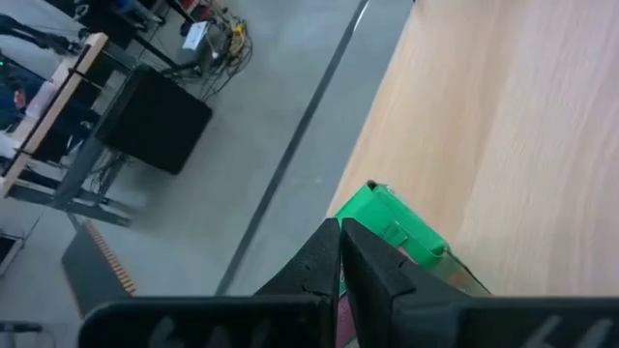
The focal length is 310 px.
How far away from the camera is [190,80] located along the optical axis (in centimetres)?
289.2

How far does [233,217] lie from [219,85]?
1.250m

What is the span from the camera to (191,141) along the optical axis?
2.350 meters

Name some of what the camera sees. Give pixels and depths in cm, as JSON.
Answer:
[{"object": "board", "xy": [523, 126], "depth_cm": 20.9}]

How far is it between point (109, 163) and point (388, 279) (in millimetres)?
2877

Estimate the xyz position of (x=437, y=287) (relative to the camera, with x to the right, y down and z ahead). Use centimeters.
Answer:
(2.5, 2.2, 6.1)

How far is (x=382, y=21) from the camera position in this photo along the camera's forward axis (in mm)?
1785

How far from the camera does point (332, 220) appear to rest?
103 mm

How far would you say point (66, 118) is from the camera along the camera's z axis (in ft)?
7.139

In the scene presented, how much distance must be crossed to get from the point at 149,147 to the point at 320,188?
4.340ft

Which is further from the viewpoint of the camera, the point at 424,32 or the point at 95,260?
the point at 95,260

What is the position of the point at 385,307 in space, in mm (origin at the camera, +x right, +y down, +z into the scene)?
(14, 25, 61)

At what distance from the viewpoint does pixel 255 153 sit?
6.395 ft

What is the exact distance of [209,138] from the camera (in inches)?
91.29

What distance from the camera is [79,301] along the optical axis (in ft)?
7.858

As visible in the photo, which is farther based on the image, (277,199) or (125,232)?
(125,232)

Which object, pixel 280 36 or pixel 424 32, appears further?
pixel 280 36

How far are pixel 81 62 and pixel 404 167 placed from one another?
7.926 feet
